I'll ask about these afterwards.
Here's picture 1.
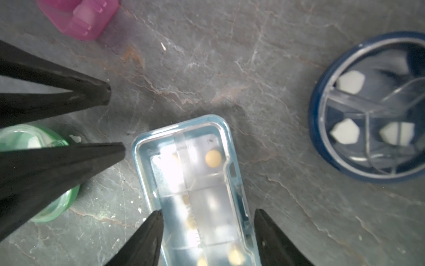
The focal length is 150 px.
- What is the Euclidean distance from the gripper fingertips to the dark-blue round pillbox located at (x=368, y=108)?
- 11.5 cm
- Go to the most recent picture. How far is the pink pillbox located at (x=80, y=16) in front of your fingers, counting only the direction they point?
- 5.0 cm
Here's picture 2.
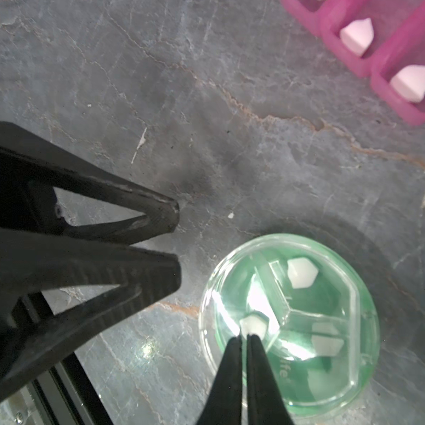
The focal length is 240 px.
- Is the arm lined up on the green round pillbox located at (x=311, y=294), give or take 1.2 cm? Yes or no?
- no
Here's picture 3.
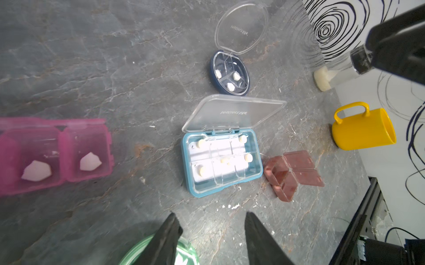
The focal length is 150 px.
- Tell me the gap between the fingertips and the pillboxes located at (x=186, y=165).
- 6.8 cm
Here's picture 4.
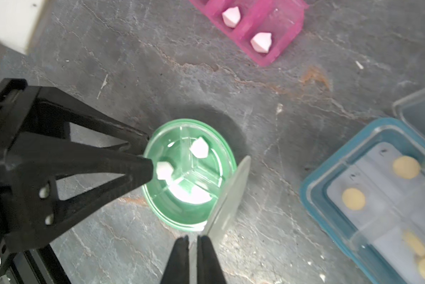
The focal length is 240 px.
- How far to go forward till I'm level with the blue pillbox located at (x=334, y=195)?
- 4.6 cm
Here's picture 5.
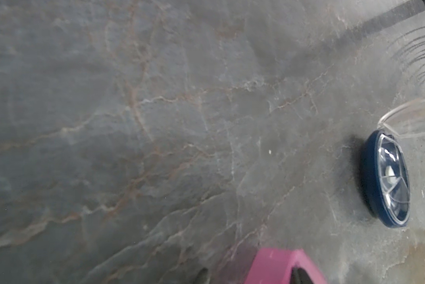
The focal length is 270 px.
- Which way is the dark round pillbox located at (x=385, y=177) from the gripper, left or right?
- right
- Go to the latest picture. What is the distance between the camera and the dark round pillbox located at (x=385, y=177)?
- 20.7 cm
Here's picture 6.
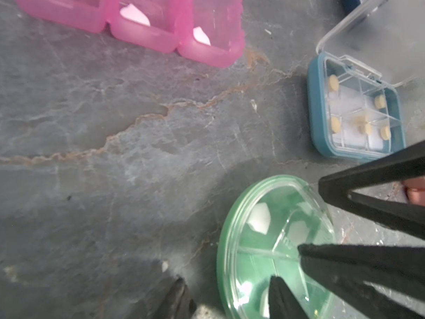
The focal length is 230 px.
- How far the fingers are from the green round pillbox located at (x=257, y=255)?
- 2.8 cm
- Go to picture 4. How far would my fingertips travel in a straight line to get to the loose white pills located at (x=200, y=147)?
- 8.3 cm
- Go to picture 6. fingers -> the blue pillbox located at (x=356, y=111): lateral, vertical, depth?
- right 10.6 cm, up 3.0 cm, forward 12.2 cm
